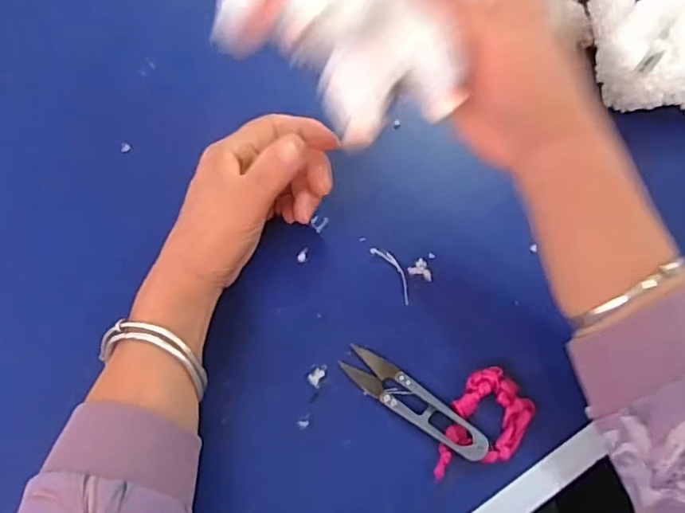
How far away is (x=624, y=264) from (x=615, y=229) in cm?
2.0

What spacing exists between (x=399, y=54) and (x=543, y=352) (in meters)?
0.214

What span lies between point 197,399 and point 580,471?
233 millimetres

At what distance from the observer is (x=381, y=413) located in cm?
36.3

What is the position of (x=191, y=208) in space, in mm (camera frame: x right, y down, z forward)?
(-94, -30, 359)

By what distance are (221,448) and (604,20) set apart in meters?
0.401

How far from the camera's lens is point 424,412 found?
360mm

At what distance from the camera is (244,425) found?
0.365 metres

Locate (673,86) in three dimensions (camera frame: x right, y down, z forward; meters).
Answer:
(0.232, -0.119, 0.405)

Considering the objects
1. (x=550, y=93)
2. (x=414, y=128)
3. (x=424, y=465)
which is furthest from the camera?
(x=414, y=128)

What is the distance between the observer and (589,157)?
0.295m

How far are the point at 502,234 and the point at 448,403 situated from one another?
0.130 metres

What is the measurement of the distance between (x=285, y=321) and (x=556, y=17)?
31.1 centimetres

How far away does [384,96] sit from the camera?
282 millimetres

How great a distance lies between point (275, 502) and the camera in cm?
35.0

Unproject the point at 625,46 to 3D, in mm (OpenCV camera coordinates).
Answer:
(201, -149, 409)

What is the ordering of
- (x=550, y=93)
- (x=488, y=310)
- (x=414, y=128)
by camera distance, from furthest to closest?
(x=414, y=128) → (x=488, y=310) → (x=550, y=93)

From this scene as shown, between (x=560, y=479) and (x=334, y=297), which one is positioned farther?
(x=334, y=297)

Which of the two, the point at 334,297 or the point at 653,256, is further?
the point at 334,297

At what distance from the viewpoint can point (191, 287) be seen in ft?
1.150

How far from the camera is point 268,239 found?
413 millimetres

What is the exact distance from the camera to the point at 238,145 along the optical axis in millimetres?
362
